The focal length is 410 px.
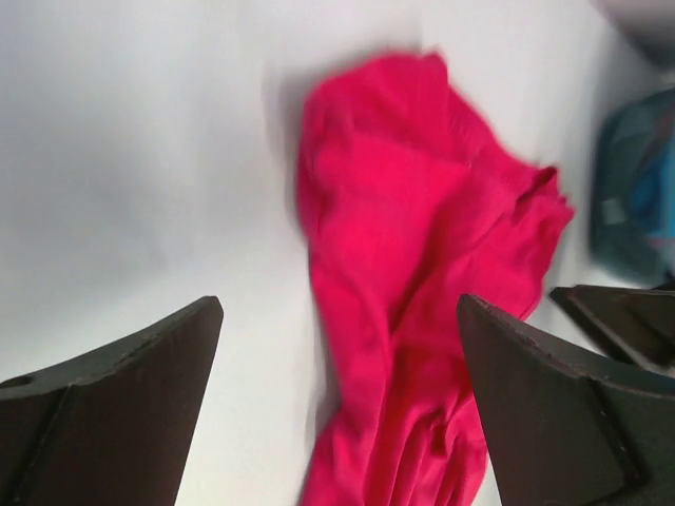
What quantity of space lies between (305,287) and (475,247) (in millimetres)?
118

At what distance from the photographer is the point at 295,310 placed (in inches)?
8.37

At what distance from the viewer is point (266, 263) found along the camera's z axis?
19.5cm

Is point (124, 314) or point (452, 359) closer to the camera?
point (124, 314)

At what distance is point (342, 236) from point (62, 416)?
0.517 feet

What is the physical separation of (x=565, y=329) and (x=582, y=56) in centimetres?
27.7

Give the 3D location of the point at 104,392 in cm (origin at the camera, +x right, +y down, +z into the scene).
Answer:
(-4.5, 2.6, 7.7)

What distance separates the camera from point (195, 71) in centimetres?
16.0

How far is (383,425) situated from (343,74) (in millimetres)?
204

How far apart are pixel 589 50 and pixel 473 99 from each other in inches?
7.67

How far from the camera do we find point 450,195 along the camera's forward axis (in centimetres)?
25.7

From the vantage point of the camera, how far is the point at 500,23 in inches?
11.53

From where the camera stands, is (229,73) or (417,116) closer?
(229,73)

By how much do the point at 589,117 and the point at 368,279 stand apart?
32.5 cm

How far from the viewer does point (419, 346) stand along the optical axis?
25.2 centimetres

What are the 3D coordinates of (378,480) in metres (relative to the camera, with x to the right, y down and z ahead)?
(0.024, 0.144, 0.259)

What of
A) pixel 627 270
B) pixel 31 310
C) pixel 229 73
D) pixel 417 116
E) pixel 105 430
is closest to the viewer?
pixel 105 430

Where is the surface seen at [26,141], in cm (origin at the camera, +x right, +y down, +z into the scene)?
(-9.9, -3.5, 12.9)

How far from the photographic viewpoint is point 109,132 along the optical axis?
0.470 ft

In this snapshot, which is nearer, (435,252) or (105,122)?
(105,122)

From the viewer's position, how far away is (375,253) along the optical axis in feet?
0.759

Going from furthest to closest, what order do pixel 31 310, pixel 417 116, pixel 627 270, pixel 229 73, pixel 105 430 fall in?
pixel 627 270 > pixel 417 116 > pixel 229 73 > pixel 31 310 > pixel 105 430

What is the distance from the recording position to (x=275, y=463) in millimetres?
220
